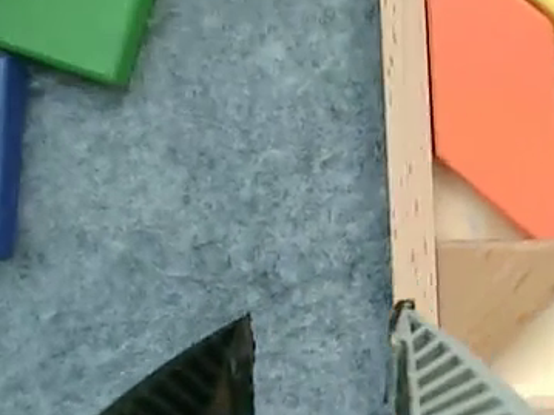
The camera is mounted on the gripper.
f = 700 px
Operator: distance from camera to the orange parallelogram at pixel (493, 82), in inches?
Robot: 5.7
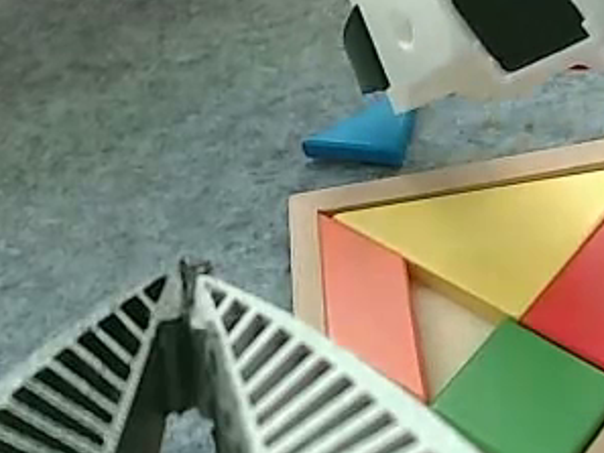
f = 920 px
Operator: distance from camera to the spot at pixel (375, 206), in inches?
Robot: 11.6
